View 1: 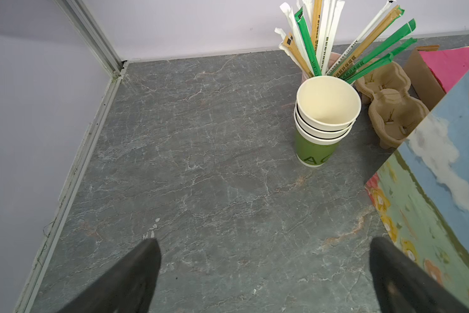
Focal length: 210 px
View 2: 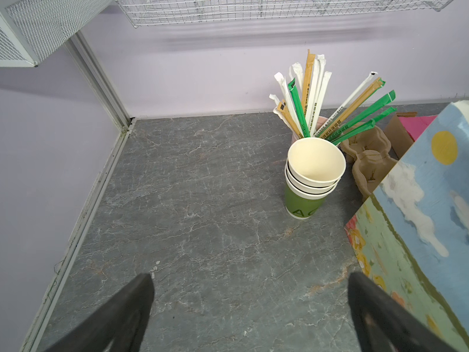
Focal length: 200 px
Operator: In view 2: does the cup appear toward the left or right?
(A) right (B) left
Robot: (A)
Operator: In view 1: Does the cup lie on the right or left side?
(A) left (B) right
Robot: (B)
